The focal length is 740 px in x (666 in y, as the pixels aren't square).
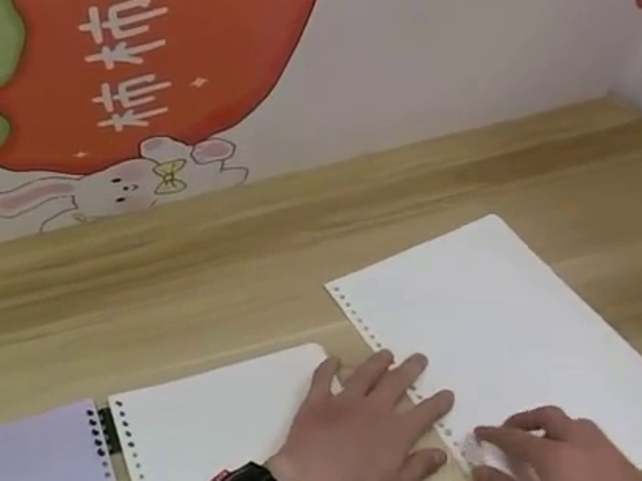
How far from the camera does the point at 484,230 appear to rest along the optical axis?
0.706 metres

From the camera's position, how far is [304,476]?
0.464 meters

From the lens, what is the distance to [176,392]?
0.576 metres

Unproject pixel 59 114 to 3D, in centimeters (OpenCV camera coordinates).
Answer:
(-19.4, -10.5, 53.0)

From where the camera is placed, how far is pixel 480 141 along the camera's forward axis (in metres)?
0.759

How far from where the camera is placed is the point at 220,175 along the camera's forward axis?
0.699 m

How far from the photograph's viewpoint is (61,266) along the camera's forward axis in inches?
24.82

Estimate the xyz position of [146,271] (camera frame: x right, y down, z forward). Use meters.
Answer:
(-0.156, 0.031, 0.642)

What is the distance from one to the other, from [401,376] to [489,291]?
0.427ft

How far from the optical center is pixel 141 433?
0.553m

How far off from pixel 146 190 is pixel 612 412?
43.2 cm

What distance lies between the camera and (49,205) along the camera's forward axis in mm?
647

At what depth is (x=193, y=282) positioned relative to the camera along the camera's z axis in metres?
0.644

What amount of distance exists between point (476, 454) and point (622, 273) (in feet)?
0.784

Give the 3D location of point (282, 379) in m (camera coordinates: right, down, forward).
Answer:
(-0.032, 0.124, 0.591)
